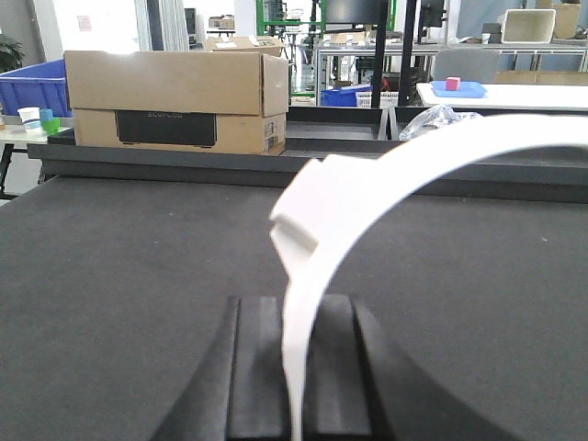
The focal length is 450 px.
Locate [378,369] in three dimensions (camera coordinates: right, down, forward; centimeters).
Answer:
(1.5, 2.9, 8.1)

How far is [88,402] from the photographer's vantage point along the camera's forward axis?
49.1cm

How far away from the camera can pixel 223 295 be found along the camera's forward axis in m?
0.665

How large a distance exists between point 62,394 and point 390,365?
1.736 feet

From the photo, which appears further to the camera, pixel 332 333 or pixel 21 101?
pixel 21 101

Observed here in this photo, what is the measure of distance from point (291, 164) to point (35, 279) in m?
0.531

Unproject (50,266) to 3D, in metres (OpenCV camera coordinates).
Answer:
(-0.392, 0.099, 0.741)

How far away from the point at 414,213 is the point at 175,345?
0.529 metres

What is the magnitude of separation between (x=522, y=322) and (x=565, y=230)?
314 mm

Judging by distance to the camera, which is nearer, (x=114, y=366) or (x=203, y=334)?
(x=114, y=366)

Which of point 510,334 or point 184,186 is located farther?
point 184,186

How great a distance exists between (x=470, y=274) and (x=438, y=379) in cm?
23.6

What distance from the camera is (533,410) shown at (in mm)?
471

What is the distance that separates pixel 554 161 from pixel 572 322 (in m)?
0.487

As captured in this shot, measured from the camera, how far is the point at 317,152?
1200 millimetres

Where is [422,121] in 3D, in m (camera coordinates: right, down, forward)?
(0.463, -0.304, 1.645)

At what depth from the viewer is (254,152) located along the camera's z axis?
3.394 ft

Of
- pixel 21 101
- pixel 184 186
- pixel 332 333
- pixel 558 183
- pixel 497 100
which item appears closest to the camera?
pixel 332 333

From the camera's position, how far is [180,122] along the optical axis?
1035 millimetres

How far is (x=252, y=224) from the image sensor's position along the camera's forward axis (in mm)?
869

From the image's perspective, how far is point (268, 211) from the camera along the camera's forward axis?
91.6 cm

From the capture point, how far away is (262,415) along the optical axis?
7.4 cm

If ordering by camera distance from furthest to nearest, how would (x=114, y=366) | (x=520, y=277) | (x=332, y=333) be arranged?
(x=520, y=277), (x=114, y=366), (x=332, y=333)
